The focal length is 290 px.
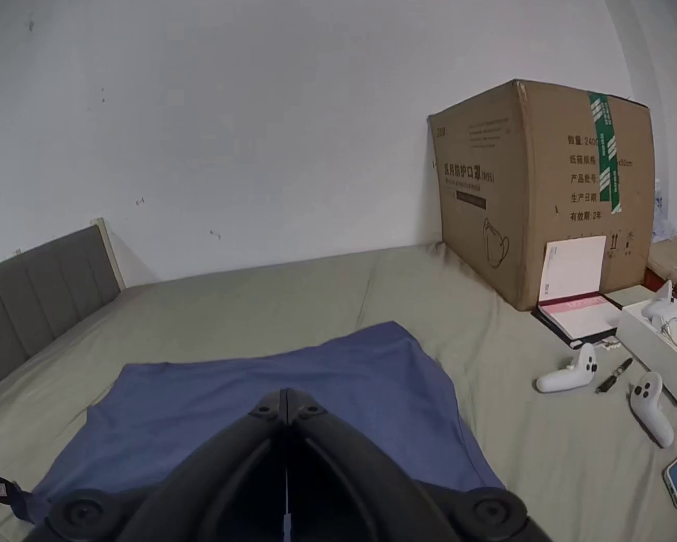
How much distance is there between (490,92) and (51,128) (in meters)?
1.88

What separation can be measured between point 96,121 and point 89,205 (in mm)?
423

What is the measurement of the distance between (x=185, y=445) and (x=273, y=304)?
1.609ft

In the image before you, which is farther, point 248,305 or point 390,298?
point 248,305

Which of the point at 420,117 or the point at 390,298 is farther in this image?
the point at 420,117

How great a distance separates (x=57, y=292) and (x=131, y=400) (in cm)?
75.9

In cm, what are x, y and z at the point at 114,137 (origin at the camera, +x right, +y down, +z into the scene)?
(-97.8, -61.8, 96.0)

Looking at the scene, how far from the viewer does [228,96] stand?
3.130 ft

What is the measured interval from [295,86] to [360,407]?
1.06m

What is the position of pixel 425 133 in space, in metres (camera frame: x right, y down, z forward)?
(0.350, -0.520, 1.035)

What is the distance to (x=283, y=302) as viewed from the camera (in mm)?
812

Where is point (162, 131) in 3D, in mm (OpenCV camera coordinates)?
(-710, -595, 976)

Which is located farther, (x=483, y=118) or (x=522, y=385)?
(x=483, y=118)

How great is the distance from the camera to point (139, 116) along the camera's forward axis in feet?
3.09

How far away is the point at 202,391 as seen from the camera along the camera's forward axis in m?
0.47

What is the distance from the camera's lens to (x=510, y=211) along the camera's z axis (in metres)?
0.61

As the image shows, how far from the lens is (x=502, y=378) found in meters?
0.43

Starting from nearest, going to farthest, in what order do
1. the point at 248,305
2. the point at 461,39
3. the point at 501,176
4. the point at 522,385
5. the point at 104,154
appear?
the point at 522,385 < the point at 501,176 < the point at 248,305 < the point at 461,39 < the point at 104,154

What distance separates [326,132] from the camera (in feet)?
3.36

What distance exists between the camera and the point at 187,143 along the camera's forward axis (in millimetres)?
1005

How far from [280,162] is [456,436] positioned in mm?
1031

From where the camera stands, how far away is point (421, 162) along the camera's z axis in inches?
42.30

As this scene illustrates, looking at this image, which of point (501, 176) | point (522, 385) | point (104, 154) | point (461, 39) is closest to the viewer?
point (522, 385)
